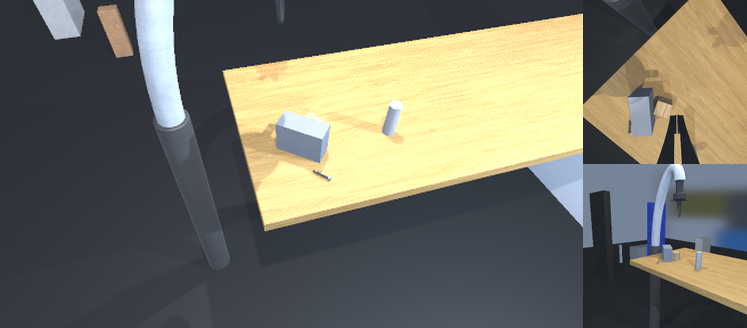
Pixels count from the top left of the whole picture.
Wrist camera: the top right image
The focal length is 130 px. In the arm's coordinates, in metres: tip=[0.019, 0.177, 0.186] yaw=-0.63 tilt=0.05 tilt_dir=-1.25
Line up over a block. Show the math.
Block: at (663, 107)
Where the gripper would land: (672, 74)
Error right in the picture ≈ -0.029 m
Error up in the picture ≈ -0.086 m
Picture right, in the arm's axes = (cos(yaw), sin(yaw)) = (cos(-0.63), sin(-0.63)) = (0.808, -0.589)
Picture up, in the arm's axes = (-sin(yaw), cos(yaw)) = (0.589, 0.808)
Move = error right × picture right + error up × picture up = -0.029 × (0.808, -0.589) + (-0.086) × (0.589, 0.808) = (-0.074, -0.052) m
Goal = tip + move = (0.019, 0.177) + (-0.074, -0.052) = (-0.055, 0.125) m
Distance to move = √((-0.074)² + (-0.052)²) = 0.090 m
Lined up already (within 0.02 m)? 0.090 ≥ 0.02, so no
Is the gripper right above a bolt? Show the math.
Bolt: at (629, 126)
Where the gripper would land: (672, 74)
Error right in the picture ≈ -0.145 m
Error up in the picture ≈ -0.165 m
Picture right, in the arm's axes = (cos(yaw), sin(yaw)) = (cos(-0.63), sin(-0.63)) = (0.808, -0.589)
Picture up, in the arm's axes = (-sin(yaw), cos(yaw)) = (0.589, 0.808)
Move = error right × picture right + error up × picture up = -0.145 × (0.808, -0.589) + (-0.165) × (0.589, 0.808) = (-0.214, -0.048) m
Goal = tip + move = (0.019, 0.177) + (-0.214, -0.048) = (-0.195, 0.129) m
Distance to move = √((-0.214)² + (-0.048)²) = 0.219 m
Lined up (within 0.02 m)? 0.219 ≥ 0.02, so no
